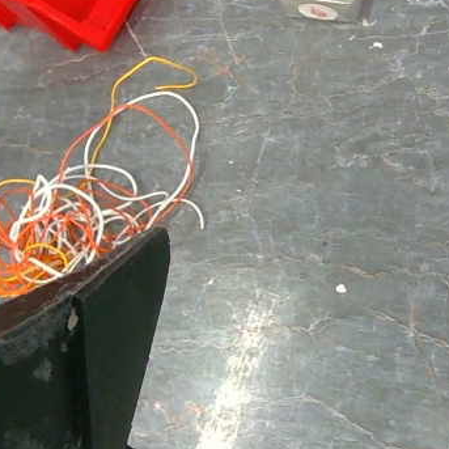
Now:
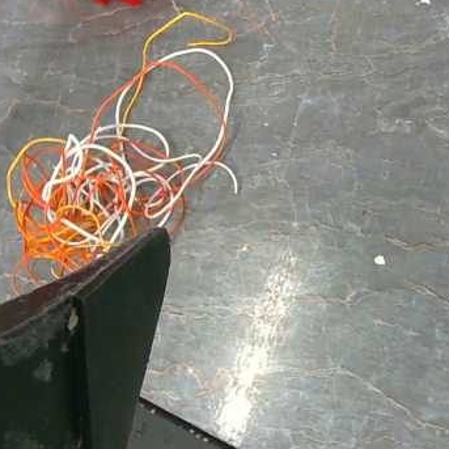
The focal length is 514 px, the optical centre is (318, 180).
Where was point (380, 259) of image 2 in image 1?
[341, 288]
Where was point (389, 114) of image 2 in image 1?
[347, 150]
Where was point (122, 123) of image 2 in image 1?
[90, 164]
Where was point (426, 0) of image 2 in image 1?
[378, 44]
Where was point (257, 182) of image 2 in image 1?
[222, 217]
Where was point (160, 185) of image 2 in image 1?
[128, 222]
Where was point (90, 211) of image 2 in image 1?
[58, 249]
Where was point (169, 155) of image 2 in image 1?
[137, 193]
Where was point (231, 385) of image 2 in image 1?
[198, 418]
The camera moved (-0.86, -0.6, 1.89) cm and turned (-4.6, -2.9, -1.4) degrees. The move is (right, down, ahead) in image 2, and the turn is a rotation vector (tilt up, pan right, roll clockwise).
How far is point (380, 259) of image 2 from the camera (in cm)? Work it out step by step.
Same point in image 1: (341, 288)
Lens distortion: small
Without the rotation = (341, 288) rotated by (4.6, 2.9, 1.4) degrees = (365, 247)
Disparity in x = 365 − 380 = -15 px
Pixels from centre = 365 − 318 = 47 px
Depth = (focal length × move right − pixels from centre × move ahead) ÷ disparity = (514 × (-0.86) − 47 × 1.89) ÷ (-15) = (-442.04 − 88.83) ÷ (-15) = -530.87 ÷ (-15) = 35.4 cm
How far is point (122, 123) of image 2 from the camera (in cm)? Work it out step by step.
Same point in image 1: (90, 164)
Lens distortion: small
Without the rotation = (90, 164) rotated by (4.6, 2.9, 1.4) degrees = (120, 118)
Disparity in y = 118 − 123 = -5 px, too small to triangulate
Depth ≈ 42.8 cm
